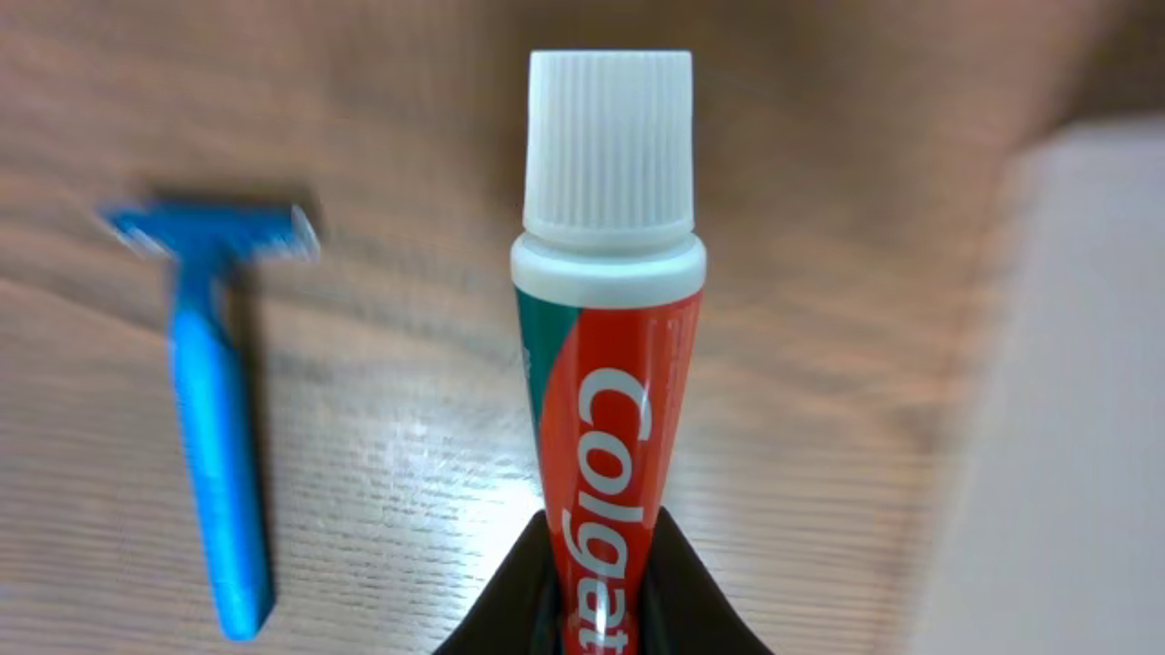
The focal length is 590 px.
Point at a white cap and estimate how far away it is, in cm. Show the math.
Pixel: (608, 148)
Opposite edges: (608, 51), (608, 246)
Apparent size = 246 − 51 = 195 px
Physical size ≈ 1.9 cm
Distance from the camera = focal length × physical size ÷ apparent size = 590 × 1.9 ÷ 195 = 5.7 cm
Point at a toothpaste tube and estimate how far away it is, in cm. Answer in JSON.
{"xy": [608, 261], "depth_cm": 5.5}
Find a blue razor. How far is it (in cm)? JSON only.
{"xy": [212, 235], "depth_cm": 13.0}
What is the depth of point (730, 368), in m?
0.153
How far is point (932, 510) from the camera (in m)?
0.166
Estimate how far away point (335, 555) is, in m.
0.162
